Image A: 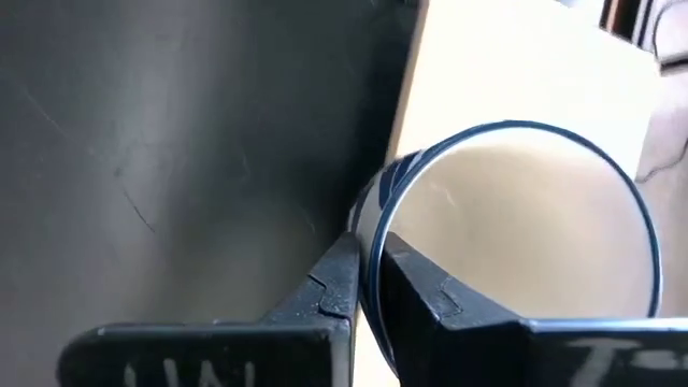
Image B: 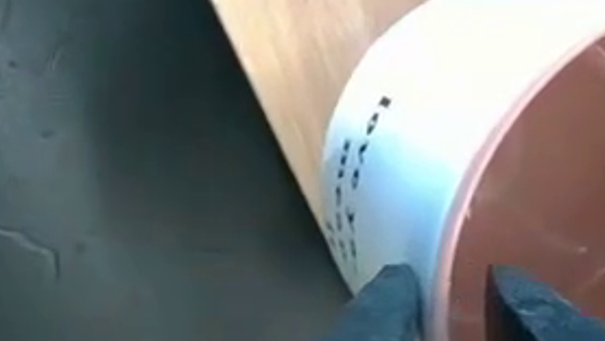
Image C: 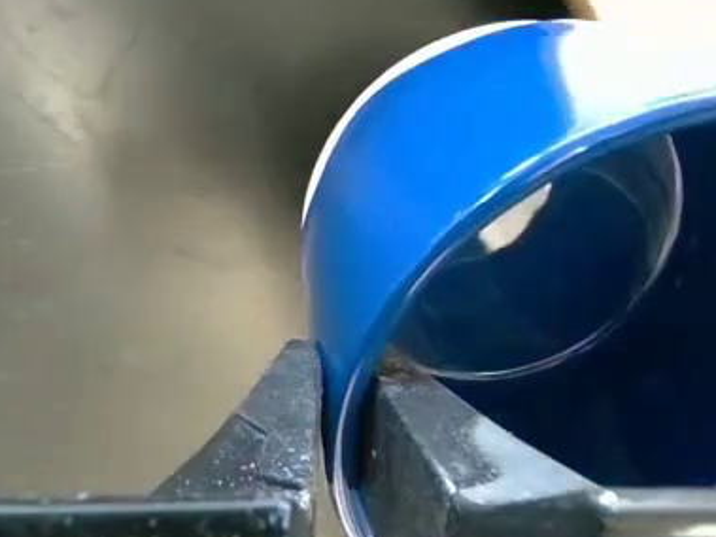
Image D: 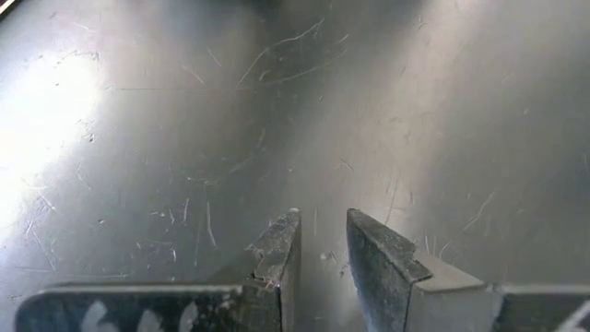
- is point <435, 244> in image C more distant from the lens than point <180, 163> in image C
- No
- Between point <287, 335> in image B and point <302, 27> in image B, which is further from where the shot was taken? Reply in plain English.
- For point <302, 27> in image B versus point <287, 335> in image B, the deeper object is point <287, 335> in image B.
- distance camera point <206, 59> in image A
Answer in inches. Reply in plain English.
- The distance from the camera to point <206, 59> in image A is 8.1 inches.
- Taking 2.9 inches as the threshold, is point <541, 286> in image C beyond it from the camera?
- Yes
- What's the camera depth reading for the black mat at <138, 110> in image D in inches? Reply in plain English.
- The camera sees the black mat at <138, 110> in image D at a depth of 8.8 inches.
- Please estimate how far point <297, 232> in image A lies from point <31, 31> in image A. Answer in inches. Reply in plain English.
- In the real scene, point <297, 232> in image A and point <31, 31> in image A are separated by 7.0 inches, point to point.
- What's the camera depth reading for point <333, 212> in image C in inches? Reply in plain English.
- The estimated depth of point <333, 212> in image C from the camera is 4.5 inches.
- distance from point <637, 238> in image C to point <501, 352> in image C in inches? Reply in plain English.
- As the crow flies, point <637, 238> in image C to point <501, 352> in image C is 1.8 inches.
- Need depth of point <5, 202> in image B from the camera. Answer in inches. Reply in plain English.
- The range from the camera to point <5, 202> in image B is 8.8 inches.
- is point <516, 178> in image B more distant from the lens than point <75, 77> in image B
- No
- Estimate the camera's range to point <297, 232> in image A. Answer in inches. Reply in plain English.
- From the lens, point <297, 232> in image A is about 9.1 inches away.
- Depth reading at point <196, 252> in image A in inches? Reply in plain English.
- By my estimate, point <196, 252> in image A is 8.4 inches from the camera.
